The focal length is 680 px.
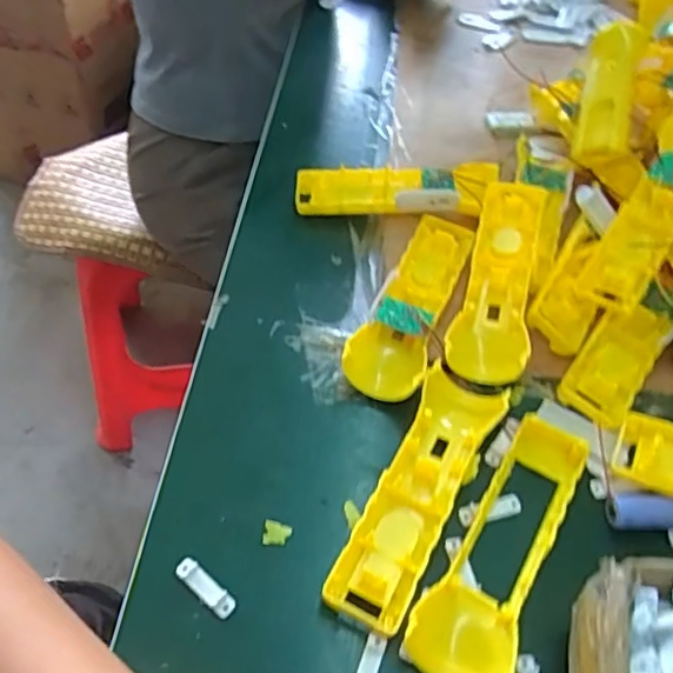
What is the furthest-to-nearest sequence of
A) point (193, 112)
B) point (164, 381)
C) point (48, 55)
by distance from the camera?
point (48, 55) > point (164, 381) > point (193, 112)

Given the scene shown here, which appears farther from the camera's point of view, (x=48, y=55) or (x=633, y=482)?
(x=48, y=55)

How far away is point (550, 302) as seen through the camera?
1.521ft

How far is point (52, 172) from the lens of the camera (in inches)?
39.85

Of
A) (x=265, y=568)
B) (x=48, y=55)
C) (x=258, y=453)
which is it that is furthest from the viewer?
(x=48, y=55)

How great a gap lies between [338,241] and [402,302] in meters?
0.11

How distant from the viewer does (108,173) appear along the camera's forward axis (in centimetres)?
101.5

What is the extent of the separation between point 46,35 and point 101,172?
0.55 metres

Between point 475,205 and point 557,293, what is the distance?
4.08 inches

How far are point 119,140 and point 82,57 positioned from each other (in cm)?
52.6

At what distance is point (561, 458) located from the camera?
0.41 m

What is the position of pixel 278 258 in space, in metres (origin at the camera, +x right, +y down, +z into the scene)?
(-0.045, -0.061, 0.529)

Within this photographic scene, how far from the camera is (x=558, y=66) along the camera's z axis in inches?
27.38

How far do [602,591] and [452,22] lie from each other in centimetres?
67.4

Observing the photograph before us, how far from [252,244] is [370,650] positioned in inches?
12.46

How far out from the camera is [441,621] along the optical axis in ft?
1.14

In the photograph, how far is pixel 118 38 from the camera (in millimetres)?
1474

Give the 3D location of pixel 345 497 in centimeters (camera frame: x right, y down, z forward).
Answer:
(0.5, 9.4, 40.0)

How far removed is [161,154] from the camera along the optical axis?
812 millimetres

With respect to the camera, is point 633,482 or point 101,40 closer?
point 633,482

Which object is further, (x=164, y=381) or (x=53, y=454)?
(x=53, y=454)

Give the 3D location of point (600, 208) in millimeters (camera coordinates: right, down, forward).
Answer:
(194, -94, 500)

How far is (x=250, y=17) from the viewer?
28.77 inches
